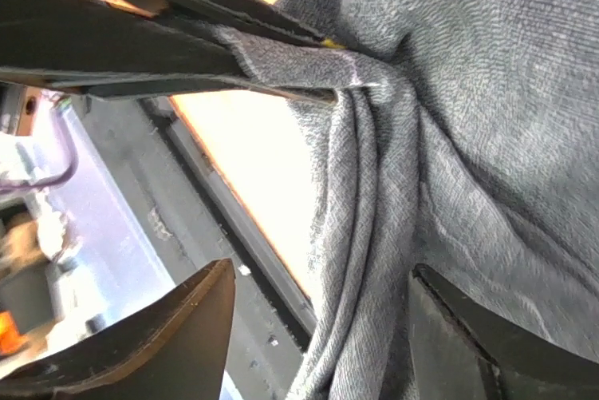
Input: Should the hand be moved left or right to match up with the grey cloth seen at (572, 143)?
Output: Right for the grey cloth seen at (572, 143).
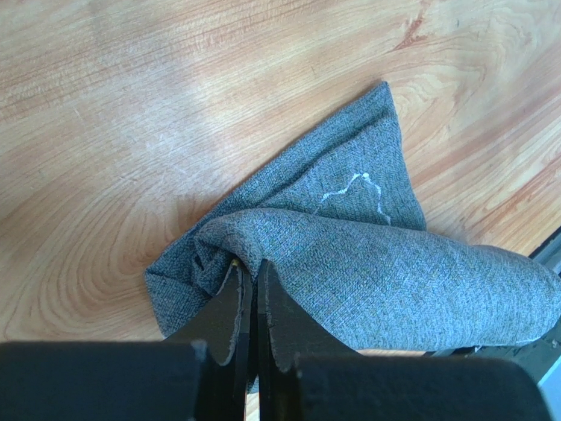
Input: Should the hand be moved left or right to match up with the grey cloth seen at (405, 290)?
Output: Right for the grey cloth seen at (405, 290).
